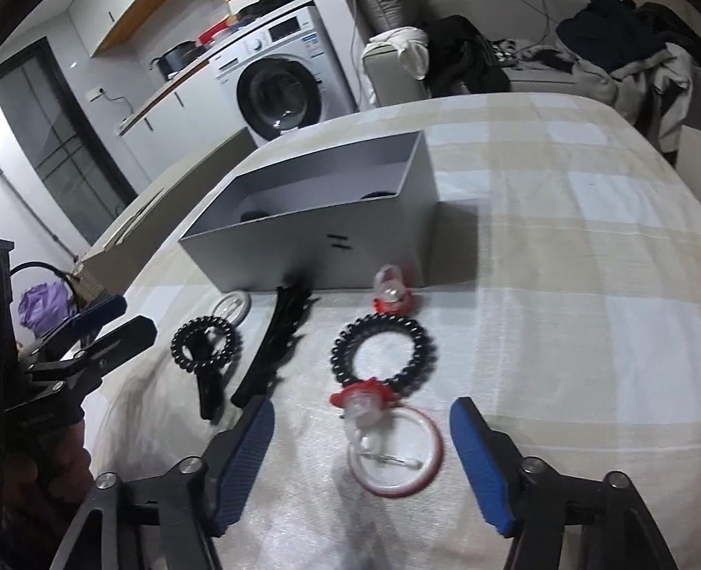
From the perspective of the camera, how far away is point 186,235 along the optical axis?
0.763 ft

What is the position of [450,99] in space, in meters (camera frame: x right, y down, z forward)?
(0.163, -0.320, 0.453)

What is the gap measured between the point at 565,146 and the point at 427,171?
0.19 meters

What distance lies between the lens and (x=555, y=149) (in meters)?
0.25

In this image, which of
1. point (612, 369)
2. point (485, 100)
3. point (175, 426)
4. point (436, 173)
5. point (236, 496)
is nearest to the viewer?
point (236, 496)

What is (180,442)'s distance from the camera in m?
0.17

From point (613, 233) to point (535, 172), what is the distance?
0.10m

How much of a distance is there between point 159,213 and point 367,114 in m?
0.42

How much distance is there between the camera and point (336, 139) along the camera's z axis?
45.7 centimetres

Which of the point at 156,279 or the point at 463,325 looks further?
the point at 156,279

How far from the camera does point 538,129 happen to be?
29.3cm

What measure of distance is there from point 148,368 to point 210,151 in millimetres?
551

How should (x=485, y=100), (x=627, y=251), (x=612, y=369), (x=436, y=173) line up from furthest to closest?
(x=485, y=100), (x=436, y=173), (x=627, y=251), (x=612, y=369)

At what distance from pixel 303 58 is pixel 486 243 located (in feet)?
4.47

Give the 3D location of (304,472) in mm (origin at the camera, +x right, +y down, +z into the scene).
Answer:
(-23, 89, 131)

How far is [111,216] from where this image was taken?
1.83 meters

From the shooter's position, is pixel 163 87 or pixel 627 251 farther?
pixel 163 87

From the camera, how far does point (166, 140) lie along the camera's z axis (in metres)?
1.74

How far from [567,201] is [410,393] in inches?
7.44

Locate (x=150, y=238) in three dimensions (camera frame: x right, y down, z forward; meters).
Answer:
(-0.358, -0.093, 0.483)

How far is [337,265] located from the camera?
0.20 metres

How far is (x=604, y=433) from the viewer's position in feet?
0.30

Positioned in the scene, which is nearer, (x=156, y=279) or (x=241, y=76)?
(x=156, y=279)
